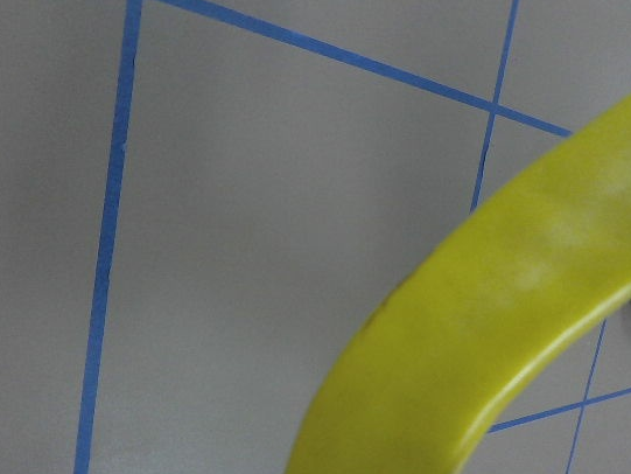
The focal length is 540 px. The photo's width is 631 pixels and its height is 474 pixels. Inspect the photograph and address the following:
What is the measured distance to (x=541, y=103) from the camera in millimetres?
646

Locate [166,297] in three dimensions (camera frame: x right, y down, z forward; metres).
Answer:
(-0.112, 0.045, 0.404)

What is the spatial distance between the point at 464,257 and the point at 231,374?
38.0 centimetres

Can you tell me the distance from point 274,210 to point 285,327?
0.11 m

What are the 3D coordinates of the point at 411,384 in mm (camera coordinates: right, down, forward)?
(17, 27, 98)

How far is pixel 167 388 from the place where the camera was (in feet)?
1.37

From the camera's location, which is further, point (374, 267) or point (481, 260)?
point (374, 267)

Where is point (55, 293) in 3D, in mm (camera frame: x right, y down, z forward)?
(-172, 38, 356)

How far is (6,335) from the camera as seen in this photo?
1.123 feet

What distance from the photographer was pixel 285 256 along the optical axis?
18.26 inches

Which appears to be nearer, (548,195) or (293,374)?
(548,195)

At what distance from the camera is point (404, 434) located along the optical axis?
97 millimetres

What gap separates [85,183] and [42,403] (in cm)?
15.3

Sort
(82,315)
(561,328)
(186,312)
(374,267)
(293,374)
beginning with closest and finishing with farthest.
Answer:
1. (561,328)
2. (82,315)
3. (186,312)
4. (293,374)
5. (374,267)

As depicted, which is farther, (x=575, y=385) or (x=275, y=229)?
(x=575, y=385)

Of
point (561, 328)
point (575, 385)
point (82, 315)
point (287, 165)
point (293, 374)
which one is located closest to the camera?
point (561, 328)

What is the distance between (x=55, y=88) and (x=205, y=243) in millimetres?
147

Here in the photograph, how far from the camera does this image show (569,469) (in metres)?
0.91

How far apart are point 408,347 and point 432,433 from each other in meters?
0.02

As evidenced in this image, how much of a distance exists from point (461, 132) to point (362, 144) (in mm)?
137

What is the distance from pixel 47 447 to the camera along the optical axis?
371mm

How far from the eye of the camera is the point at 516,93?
61.2 cm

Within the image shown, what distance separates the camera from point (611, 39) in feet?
2.33
